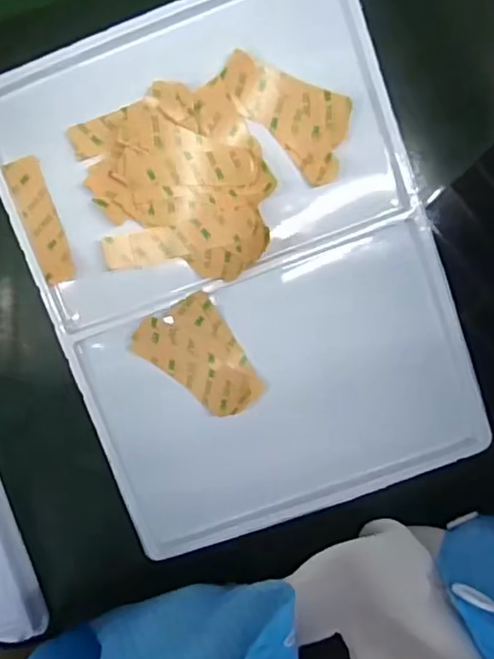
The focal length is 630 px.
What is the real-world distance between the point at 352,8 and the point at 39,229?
0.228 metres

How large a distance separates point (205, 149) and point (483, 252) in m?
0.193

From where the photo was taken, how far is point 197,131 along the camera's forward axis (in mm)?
383

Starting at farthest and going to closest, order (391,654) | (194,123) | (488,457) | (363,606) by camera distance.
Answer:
(488,457) → (194,123) → (363,606) → (391,654)

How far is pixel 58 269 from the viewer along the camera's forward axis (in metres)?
0.387

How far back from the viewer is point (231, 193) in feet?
1.280

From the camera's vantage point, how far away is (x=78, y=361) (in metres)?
0.394

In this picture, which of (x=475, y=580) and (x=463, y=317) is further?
(x=463, y=317)

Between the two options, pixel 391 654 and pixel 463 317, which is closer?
pixel 391 654

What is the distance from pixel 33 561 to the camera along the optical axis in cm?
42.0

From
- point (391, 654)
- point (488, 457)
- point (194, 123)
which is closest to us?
point (391, 654)

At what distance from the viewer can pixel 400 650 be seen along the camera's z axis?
10.51 inches

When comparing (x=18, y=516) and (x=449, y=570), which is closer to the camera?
(x=449, y=570)

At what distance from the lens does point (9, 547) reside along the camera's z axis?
405 mm

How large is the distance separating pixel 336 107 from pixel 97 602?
36.8 cm

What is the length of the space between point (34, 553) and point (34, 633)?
0.053 m

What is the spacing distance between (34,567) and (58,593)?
26 millimetres

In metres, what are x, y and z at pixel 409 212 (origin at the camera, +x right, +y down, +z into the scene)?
(0.099, -0.071, 0.396)

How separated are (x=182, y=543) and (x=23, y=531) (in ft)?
0.366

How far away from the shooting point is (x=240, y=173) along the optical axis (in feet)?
1.266

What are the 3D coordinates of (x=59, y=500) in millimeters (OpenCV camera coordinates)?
(-133, 122, 429)

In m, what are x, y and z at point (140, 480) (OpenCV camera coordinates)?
(-0.072, 0.101, 0.411)

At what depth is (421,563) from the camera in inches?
12.24
